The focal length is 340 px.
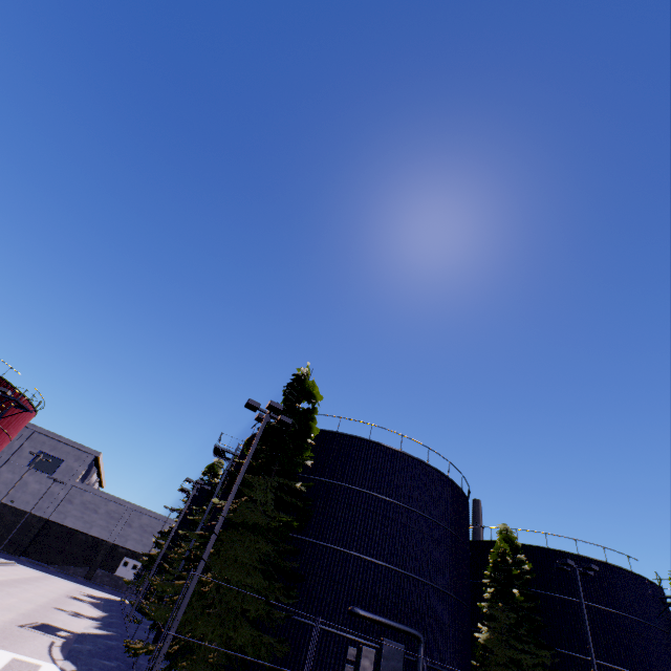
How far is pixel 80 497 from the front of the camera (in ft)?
177

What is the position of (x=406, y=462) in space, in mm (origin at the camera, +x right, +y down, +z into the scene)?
(4374, 7873, 20734)

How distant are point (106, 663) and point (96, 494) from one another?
177ft

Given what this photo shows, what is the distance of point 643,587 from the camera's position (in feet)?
82.9

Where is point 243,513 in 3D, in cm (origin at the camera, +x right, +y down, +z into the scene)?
(-420, 814, 1536)

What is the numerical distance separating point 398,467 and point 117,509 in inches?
2241

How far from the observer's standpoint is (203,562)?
12.5m

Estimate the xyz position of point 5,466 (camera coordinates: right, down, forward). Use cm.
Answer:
(-5077, 2010, 5166)

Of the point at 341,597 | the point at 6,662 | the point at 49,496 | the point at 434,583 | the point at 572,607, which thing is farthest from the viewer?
the point at 49,496

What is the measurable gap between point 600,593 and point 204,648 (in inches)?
1100

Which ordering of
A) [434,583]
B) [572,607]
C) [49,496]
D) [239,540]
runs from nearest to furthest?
[239,540] < [434,583] < [572,607] < [49,496]

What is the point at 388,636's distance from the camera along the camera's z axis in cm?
1536

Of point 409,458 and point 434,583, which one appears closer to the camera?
point 434,583

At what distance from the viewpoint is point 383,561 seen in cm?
1708

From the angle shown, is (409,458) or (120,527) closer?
(409,458)

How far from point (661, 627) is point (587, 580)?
549 centimetres

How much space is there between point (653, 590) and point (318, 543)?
28.1 m

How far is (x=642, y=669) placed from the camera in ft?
71.7

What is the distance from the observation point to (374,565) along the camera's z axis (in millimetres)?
16875

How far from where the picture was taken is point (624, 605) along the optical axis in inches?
947

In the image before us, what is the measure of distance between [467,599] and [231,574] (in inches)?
596

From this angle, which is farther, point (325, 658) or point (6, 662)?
point (325, 658)

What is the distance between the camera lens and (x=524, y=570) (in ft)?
78.9
